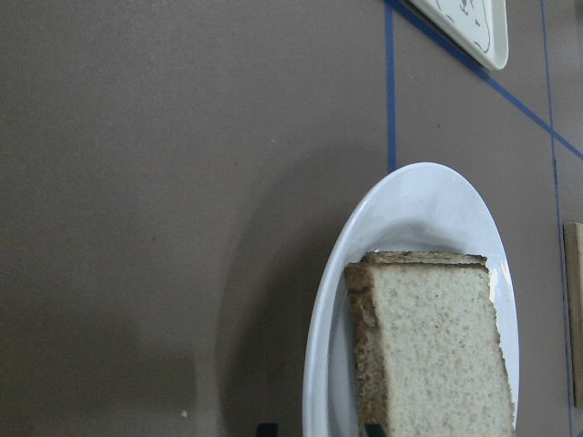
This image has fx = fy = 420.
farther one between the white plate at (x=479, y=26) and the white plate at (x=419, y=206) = the white plate at (x=479, y=26)
